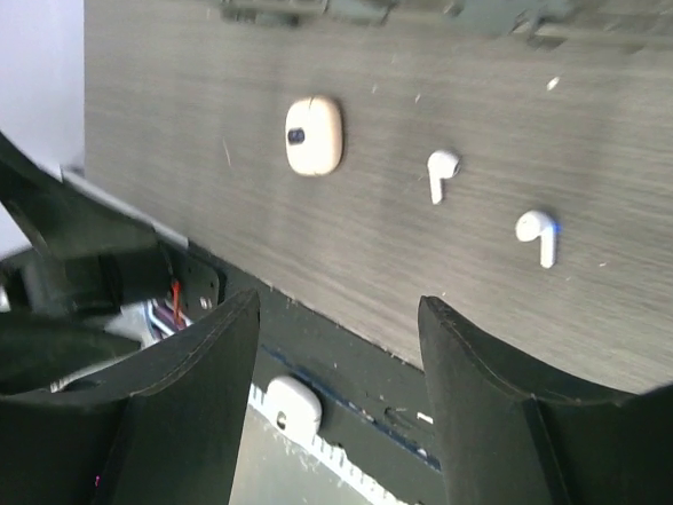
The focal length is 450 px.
1. What depth does the camera see the point at (126, 33) at?
19 inches.
2. What is the distance between the camera and the point at (88, 392)?
3 inches.
3. Of the point at (10, 337) and the point at (190, 442), which has the smaller depth?
The point at (190, 442).
4. The point at (64, 18) is how far from the camera?
24 inches.
